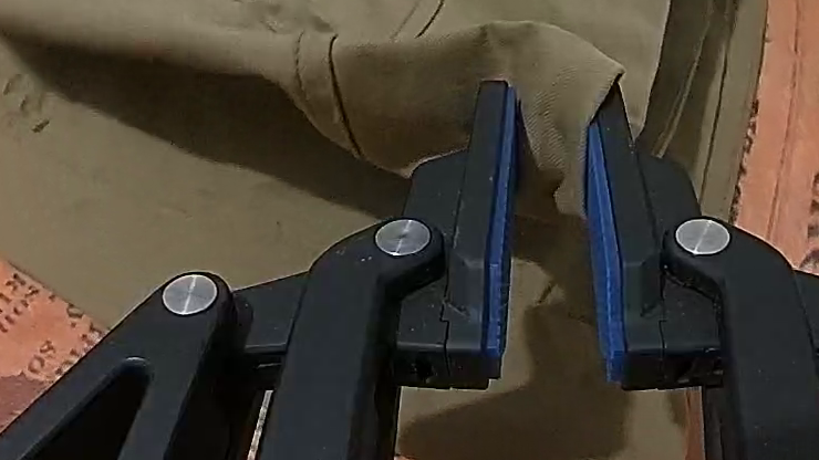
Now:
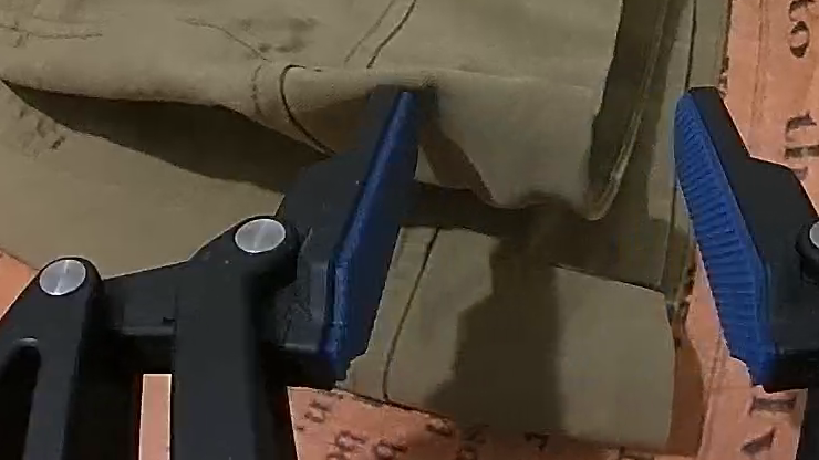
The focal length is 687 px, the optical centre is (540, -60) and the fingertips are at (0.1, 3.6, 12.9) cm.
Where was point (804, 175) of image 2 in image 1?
out of view
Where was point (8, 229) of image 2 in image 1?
out of view
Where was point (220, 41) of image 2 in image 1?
[244, 23]
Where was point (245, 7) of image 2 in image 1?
out of view
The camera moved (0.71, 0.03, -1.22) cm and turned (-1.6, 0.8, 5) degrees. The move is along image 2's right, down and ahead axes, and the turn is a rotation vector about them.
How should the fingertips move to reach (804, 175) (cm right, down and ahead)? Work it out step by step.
In image 1: out of view, so can't triangulate
Depth ≈ 17.5 cm
Right of the camera ≈ 7.4 cm
Down from the camera ≈ 6.6 cm
From the fingertips = (right, down, depth) - fingertips = (7.4, 6.6, 17.5) - (0.1, 3.6, 12.9) = (7.3, 3.0, 4.6) cm
Between the fingers? no
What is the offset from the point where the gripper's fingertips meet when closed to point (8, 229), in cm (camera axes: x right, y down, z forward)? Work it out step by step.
In image 1: out of view, so can't triangulate
Depth ≈ 15.2 cm
Right of the camera ≈ -16.7 cm
Down from the camera ≈ 9.1 cm
From the fingertips = (right, down, depth) - fingertips = (-16.7, 9.1, 15.2) - (0.1, 3.6, 12.9) = (-16.8, 5.5, 2.3) cm
Between the fingers? no
